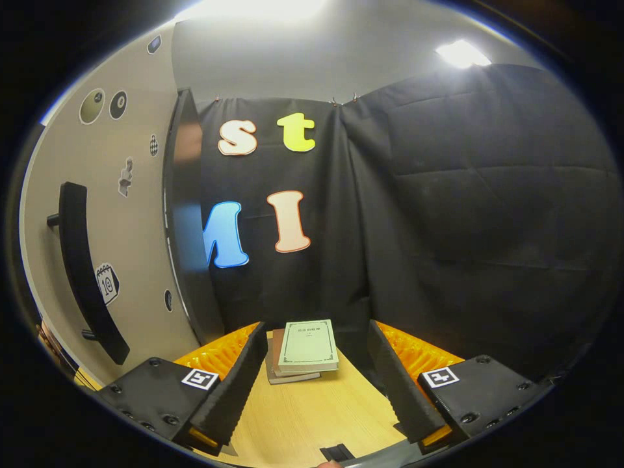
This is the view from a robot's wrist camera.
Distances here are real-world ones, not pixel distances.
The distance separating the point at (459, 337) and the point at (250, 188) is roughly 1117 millimetres.
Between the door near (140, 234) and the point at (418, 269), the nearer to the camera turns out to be the door near (140, 234).
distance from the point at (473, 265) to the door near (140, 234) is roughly 883 millimetres
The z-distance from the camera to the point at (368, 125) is 891 millimetres.
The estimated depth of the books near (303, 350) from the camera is 535 millimetres.
